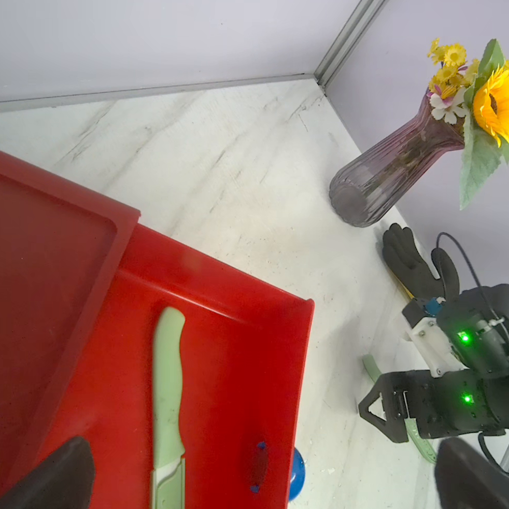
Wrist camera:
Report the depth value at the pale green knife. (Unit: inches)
8.6

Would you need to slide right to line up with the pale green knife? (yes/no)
No.

